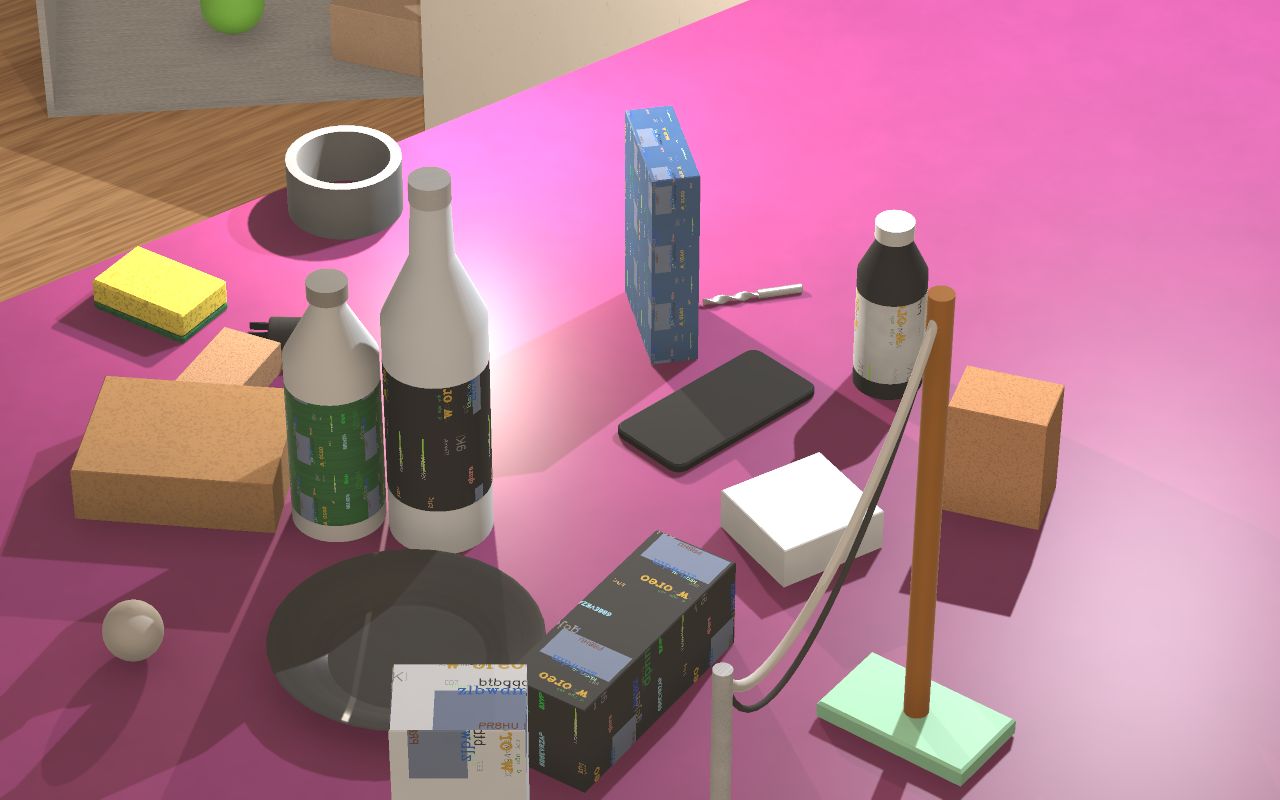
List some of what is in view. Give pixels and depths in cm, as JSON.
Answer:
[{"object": "sponge", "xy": [160, 294], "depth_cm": 302.6}, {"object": "box", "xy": [626, 656], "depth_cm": 261.6}]

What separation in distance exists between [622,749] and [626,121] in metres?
0.56

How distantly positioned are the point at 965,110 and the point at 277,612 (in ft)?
2.83

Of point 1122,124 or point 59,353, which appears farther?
point 1122,124

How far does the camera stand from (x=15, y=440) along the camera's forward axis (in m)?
2.92

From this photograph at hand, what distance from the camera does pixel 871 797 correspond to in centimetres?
261.4

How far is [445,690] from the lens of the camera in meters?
2.42

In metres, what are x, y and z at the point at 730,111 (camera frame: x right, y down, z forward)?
(0.076, -0.243, 3.286)

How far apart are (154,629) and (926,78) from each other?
37.67 inches

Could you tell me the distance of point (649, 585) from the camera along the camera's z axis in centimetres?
267.5

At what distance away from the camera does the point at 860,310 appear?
2933 millimetres

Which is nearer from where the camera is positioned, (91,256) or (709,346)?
(709,346)

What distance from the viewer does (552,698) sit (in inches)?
101.71

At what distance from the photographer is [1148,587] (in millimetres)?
2790

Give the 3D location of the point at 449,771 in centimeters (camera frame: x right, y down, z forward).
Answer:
(-11.8, 23.0, 241.6)

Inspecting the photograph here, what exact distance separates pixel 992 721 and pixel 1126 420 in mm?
379

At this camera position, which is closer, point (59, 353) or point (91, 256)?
point (59, 353)

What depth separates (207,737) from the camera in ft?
8.73
